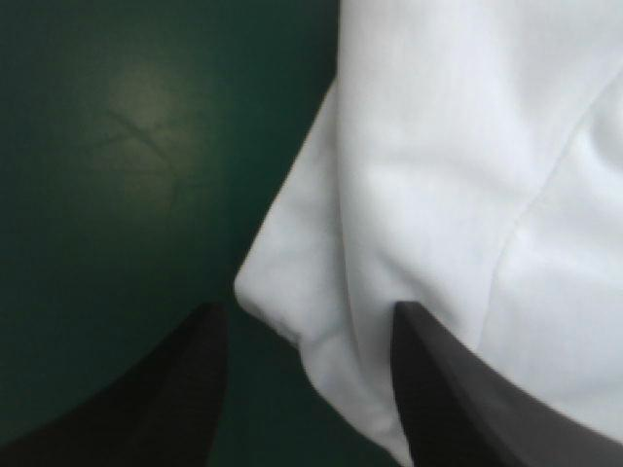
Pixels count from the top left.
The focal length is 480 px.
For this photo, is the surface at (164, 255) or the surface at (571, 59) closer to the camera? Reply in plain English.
The surface at (571, 59) is nearer.
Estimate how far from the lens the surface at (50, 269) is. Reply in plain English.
Maybe 15 centimetres.
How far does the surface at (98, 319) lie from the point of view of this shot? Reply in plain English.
16 centimetres or so.
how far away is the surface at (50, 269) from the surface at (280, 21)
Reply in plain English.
It comes to 11 centimetres.
